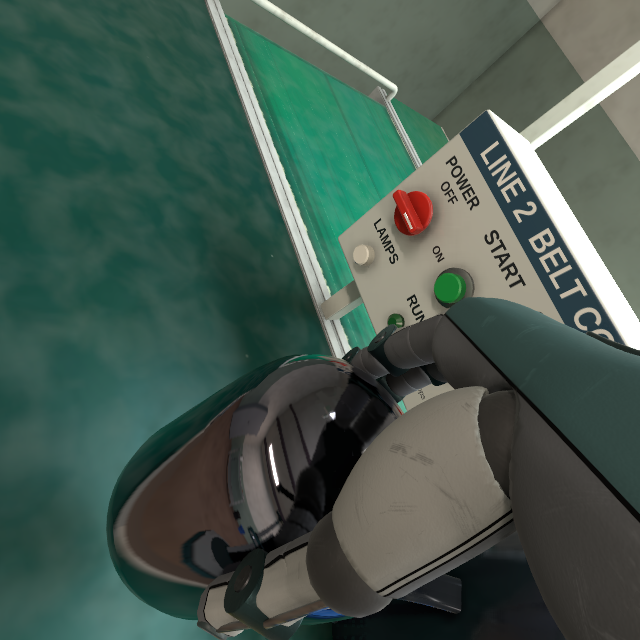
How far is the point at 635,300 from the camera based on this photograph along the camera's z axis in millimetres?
2367

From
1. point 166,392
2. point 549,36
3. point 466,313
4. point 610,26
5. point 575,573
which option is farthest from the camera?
point 549,36

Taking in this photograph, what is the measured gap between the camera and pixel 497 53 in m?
2.835

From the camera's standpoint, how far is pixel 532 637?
0.788 feet

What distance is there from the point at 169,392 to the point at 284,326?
17.2 cm

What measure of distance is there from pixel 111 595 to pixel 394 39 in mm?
2904

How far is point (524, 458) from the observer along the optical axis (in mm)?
68

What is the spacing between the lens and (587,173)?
2.521m

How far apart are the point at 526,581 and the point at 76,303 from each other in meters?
0.394

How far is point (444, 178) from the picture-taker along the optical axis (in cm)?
39.3

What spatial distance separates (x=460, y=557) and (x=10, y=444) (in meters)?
0.323

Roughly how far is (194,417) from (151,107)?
51.2 cm

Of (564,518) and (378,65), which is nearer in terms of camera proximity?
(564,518)

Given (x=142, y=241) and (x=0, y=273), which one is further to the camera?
(x=142, y=241)

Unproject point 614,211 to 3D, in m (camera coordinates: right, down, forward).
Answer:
(1.696, -0.625, 2.430)

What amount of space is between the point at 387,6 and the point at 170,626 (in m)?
2.773

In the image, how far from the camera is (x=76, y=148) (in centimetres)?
43.7

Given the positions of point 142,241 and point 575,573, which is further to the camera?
point 142,241

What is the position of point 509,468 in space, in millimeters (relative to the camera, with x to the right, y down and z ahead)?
(33, 26, 73)

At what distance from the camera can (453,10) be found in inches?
95.31

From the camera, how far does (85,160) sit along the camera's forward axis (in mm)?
437

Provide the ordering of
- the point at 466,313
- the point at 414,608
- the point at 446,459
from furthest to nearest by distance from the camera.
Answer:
the point at 414,608 > the point at 466,313 > the point at 446,459

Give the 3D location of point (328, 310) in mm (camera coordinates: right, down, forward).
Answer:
(11, -13, 558)
